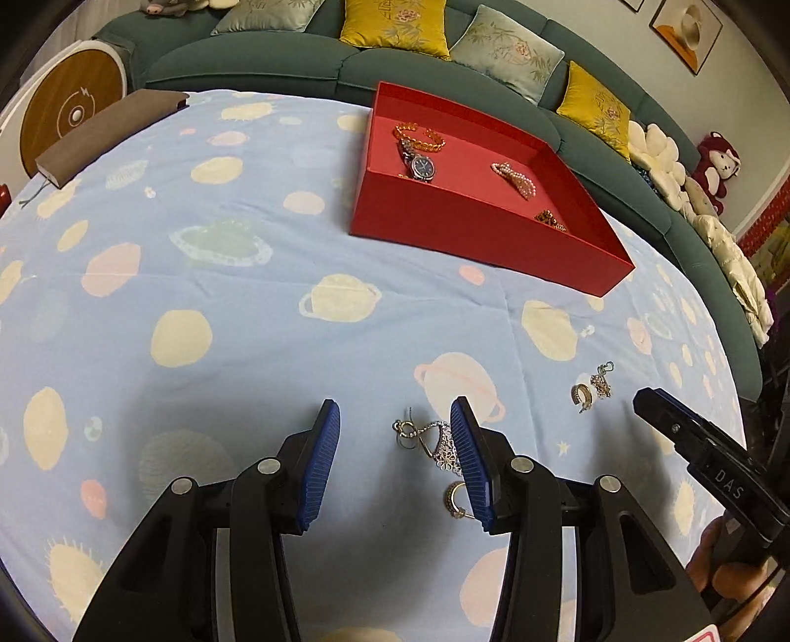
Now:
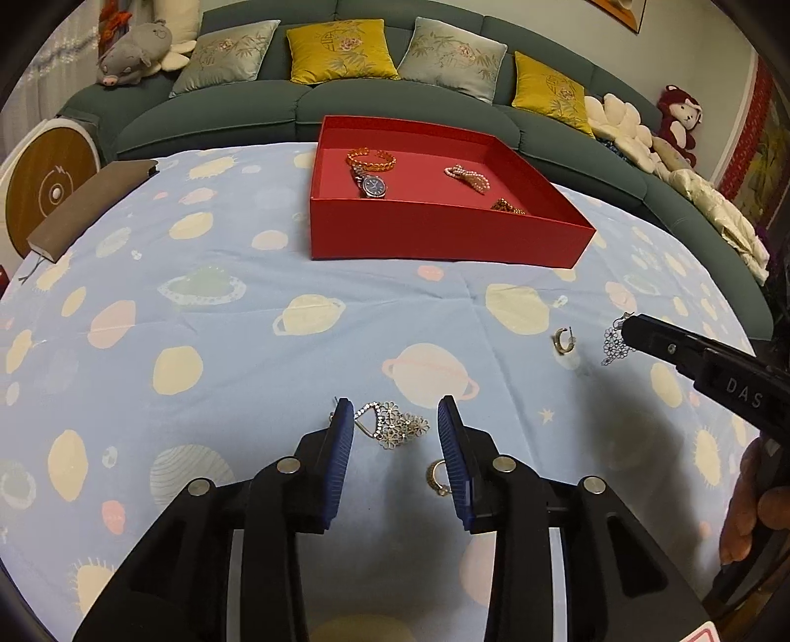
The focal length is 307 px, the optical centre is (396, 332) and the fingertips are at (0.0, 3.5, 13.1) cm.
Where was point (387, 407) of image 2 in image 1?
[415, 418]
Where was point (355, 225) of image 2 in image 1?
[401, 206]
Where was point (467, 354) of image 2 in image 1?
[498, 372]
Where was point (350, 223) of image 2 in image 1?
[396, 203]
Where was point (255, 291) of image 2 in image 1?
[282, 258]
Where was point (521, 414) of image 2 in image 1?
[540, 443]
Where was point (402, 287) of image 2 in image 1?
[442, 285]
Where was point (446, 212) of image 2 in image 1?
[492, 212]
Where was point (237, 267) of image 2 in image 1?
[264, 227]
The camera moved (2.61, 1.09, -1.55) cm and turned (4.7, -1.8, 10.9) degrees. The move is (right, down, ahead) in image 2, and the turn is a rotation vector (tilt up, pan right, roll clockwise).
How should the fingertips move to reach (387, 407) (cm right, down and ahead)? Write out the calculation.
In image 1: (415, 418)
Lens distortion: small
Without the rotation = (415, 418) rotated by (-4.7, 1.8, -10.9) degrees = (444, 440)
Shift in x = 444 - 387 = 57 px
Pixels from centre = 444 - 396 = 48 px
Depth = (focal length * move right - pixels from centre * move ahead) / shift = (307 * 2.61 - 48 * (-1.55)) / 57 = (801.27 - (-74.4)) / 57 = 875.67 / 57 = 15.4 cm
Right of the camera = (x - centre x) * depth / focal length = (387 - 396) * 15.4 / 307 = -0.5 cm
Down from the camera = (y - centre y) * depth / focal length = (407 - 332) * 15.4 / 307 = 3.8 cm
Offset = (right, down, depth) - fingertips = (-0.5, 3.8, 15.4) - (0.0, 3.5, 13.1) = (-0.5, 0.3, 2.3) cm
Between the fingers? no
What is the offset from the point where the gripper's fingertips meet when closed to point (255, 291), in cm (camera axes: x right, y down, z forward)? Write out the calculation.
In image 1: (282, 258)
Lens distortion: too large to triangulate
Depth by eye ~ 18.4 cm
Right of the camera ~ -9.2 cm
Down from the camera ~ -2.7 cm
Offset = (right, down, depth) - fingertips = (-9.2, -2.7, 18.4) - (0.0, 3.5, 13.1) = (-9.2, -6.2, 5.3) cm
Between the fingers? no
